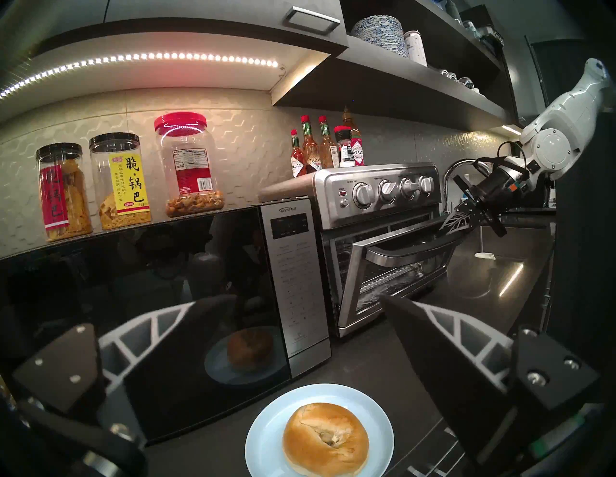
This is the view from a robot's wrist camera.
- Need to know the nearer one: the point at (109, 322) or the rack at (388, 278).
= point at (109, 322)
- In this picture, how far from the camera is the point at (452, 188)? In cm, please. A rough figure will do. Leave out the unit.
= 135
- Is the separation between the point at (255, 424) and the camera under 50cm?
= Yes
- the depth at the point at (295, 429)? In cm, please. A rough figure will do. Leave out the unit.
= 26
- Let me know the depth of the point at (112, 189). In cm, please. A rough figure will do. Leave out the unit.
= 37
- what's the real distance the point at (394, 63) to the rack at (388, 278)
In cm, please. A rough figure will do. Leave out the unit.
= 60
